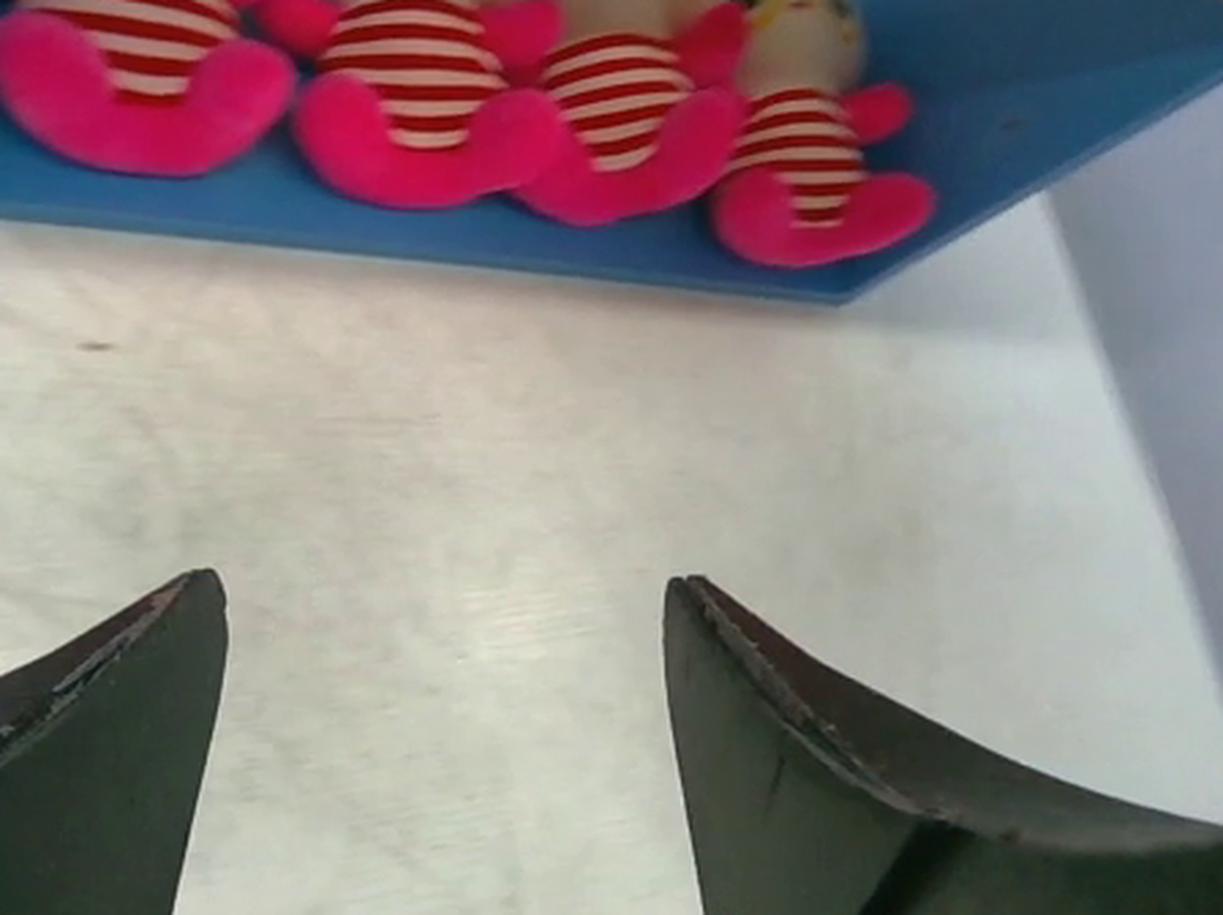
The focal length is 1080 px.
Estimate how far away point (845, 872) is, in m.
0.077
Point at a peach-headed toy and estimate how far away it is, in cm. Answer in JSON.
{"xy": [415, 12], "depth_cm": 44.8}
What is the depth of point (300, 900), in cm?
39.2
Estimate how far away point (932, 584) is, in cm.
61.2
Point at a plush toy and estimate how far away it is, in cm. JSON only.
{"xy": [802, 202], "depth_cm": 55.5}
